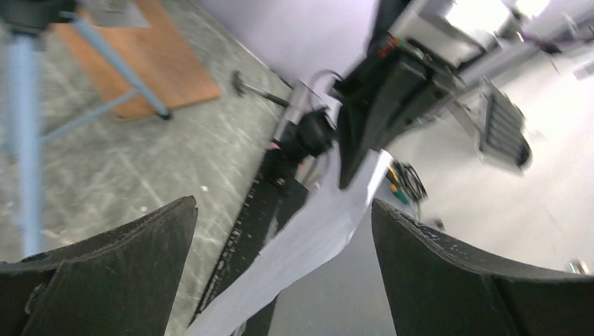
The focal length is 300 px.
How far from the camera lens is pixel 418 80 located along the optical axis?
0.225 metres

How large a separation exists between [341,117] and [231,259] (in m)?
0.313

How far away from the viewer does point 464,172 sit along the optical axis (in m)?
1.230

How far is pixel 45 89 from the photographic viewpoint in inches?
16.58

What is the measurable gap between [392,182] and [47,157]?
84.5 centimetres

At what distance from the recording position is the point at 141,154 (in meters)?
0.470

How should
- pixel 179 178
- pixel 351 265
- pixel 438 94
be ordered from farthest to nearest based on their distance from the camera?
pixel 351 265 → pixel 179 178 → pixel 438 94

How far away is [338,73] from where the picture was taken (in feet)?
2.749

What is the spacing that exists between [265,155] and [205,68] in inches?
8.99

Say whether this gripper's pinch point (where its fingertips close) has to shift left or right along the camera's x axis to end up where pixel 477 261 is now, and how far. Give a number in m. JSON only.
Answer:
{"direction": "right", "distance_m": 0.051}

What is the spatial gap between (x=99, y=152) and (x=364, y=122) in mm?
379

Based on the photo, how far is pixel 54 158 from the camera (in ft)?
1.281

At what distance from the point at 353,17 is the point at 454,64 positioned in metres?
0.570

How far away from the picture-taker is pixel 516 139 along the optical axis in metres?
0.866

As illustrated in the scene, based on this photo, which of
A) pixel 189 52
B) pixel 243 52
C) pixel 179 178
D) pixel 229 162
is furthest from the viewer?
pixel 243 52

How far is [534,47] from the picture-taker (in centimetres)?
64.8

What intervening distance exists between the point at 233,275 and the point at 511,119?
2.675 feet

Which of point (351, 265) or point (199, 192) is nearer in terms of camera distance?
point (199, 192)

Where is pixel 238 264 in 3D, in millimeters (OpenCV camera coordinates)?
(-94, 155, 494)

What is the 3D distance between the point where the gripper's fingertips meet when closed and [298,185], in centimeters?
52.3

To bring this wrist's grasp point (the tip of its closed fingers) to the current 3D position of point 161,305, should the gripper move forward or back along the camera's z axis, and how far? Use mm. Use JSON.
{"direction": "back", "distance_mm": 38}

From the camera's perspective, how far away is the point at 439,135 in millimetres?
1117

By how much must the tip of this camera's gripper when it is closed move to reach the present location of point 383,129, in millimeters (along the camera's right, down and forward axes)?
(80, -52, 108)

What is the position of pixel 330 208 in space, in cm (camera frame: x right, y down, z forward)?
(3.1, 3.5, 27.6)

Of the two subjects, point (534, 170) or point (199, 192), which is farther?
point (534, 170)

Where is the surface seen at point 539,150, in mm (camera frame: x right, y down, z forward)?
(889, -70, 1094)
